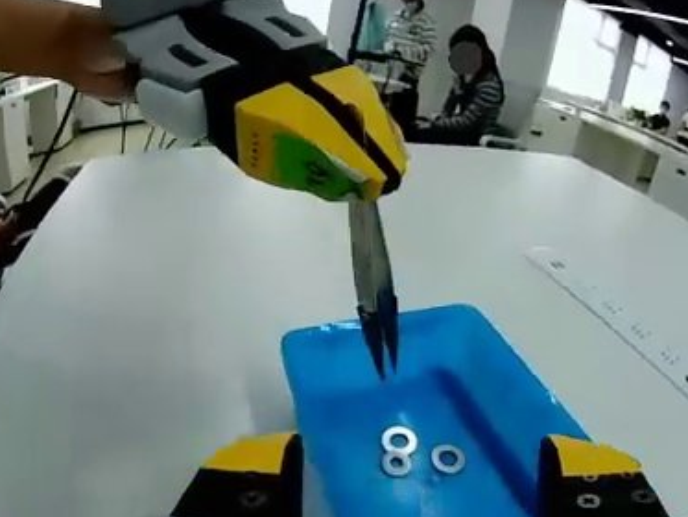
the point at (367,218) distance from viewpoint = 12.6 cm
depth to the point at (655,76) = 429.1 cm
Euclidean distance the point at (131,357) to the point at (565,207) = 62.8 cm
